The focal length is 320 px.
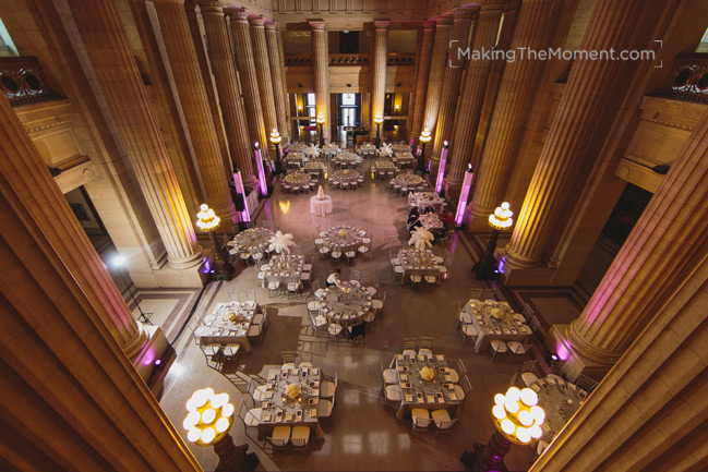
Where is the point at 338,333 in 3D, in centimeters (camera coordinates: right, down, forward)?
(-41, 263, 864)

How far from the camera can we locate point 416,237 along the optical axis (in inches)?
456

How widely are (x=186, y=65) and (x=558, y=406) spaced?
1363 centimetres

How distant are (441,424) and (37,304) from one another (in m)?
6.70

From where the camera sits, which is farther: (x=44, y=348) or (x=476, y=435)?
(x=476, y=435)

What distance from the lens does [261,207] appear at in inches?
619

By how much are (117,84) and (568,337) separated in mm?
12227

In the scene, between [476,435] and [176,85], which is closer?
[476,435]

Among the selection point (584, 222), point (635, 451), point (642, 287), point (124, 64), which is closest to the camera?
point (635, 451)

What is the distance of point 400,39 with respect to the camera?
25188 millimetres

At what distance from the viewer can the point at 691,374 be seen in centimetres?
266

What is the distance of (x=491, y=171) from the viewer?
39.8 ft

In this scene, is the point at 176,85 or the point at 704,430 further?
the point at 176,85

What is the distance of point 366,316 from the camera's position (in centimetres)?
896

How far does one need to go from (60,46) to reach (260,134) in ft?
36.1

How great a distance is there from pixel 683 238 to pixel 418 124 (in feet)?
61.2

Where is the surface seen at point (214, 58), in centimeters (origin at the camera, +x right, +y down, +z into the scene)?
(-575, -732, 1312)

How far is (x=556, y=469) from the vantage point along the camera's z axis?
12.7 ft

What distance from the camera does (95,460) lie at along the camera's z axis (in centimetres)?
277

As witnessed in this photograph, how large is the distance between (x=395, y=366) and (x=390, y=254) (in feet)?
16.0

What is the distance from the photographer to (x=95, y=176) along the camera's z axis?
8336mm

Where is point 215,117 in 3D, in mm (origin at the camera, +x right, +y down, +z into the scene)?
(-5924, -5084, 13617)

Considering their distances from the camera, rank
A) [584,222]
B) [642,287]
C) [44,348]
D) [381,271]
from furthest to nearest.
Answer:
[381,271] → [584,222] → [642,287] → [44,348]
